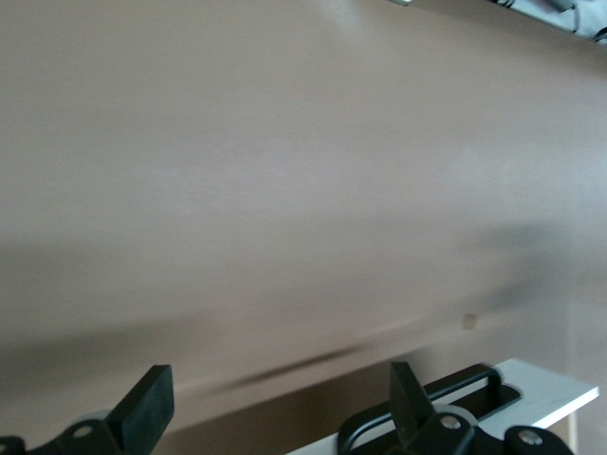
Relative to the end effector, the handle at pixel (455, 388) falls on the right.
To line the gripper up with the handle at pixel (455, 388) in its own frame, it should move 5.8 inches right and 3.8 inches down.
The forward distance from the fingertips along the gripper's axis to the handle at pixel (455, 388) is 6.5 inches.
